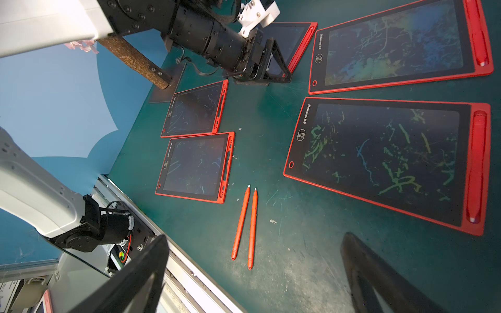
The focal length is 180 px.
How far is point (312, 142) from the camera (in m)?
0.299
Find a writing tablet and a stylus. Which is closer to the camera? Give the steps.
Writing tablet: at (402, 155), depth ≈ 23.3 cm
Stylus: at (248, 192), depth ≈ 32.7 cm
Depths: 23.3 < 32.7
Closer to the camera: writing tablet
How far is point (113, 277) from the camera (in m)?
0.067
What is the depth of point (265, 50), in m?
0.282
